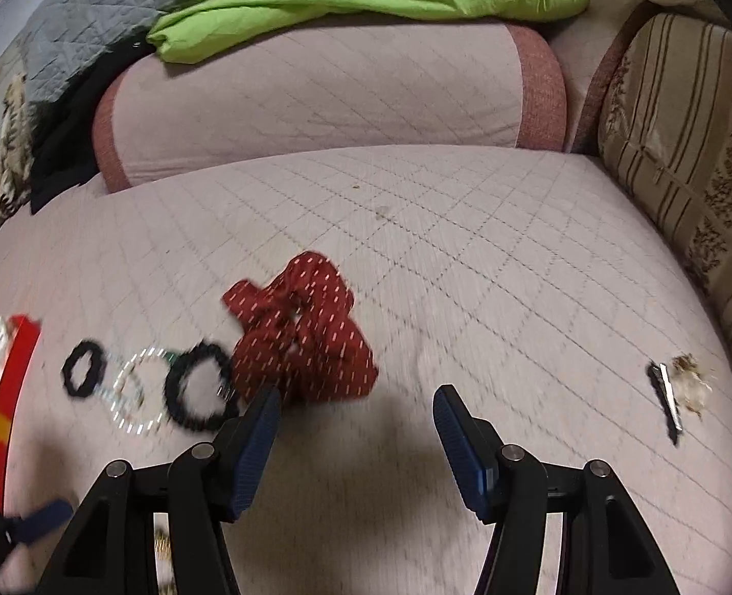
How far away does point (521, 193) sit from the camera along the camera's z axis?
0.290 m

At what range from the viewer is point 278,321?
0.173m

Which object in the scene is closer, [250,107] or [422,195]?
[422,195]

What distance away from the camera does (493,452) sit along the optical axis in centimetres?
7.5

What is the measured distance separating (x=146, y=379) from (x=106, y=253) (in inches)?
7.86

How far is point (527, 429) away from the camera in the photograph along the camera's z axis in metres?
0.150

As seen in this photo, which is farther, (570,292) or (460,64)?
(460,64)

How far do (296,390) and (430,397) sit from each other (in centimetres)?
7.4

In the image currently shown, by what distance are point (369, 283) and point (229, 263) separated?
118 millimetres

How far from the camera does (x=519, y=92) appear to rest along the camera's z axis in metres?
0.333

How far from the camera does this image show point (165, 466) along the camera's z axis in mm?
66

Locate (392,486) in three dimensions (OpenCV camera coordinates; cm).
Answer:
(1.4, 9.6, 13.9)

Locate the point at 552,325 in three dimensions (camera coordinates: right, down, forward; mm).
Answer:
(130, 19, 190)

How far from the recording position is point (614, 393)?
0.153 metres

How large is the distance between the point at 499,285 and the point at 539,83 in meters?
0.360

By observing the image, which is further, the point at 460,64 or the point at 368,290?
the point at 460,64

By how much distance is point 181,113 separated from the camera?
1.105ft

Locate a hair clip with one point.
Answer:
(679,390)
